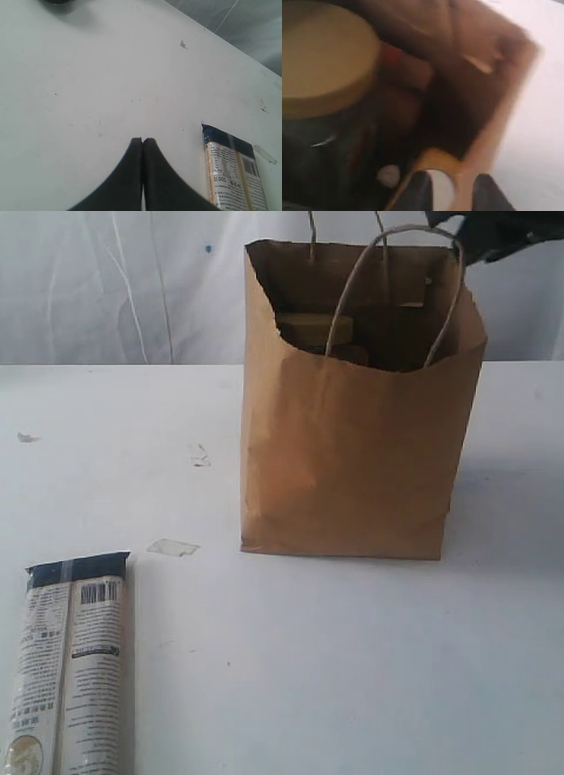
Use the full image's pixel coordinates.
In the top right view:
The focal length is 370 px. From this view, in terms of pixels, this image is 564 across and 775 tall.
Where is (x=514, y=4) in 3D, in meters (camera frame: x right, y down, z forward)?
(0.133, -0.146, 0.529)

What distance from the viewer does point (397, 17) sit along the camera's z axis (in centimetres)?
26.4

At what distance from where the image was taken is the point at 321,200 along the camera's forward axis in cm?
29.8

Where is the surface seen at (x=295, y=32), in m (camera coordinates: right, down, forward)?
(-0.081, -0.046, 0.247)

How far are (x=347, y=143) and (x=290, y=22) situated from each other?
0.088 m

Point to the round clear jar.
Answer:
(301,56)

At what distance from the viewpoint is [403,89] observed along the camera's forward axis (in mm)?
316

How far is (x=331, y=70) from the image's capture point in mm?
232

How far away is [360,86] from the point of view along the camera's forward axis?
0.778 ft

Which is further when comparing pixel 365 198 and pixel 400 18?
pixel 365 198

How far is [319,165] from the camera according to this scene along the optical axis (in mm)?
262

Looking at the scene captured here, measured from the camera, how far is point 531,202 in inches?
16.42

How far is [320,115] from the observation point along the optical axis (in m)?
0.231

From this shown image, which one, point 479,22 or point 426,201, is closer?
point 426,201

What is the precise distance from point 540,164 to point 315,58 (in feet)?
0.994

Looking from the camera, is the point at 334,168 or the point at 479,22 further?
the point at 334,168

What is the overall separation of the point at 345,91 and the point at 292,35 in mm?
53

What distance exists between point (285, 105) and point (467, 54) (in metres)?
0.115
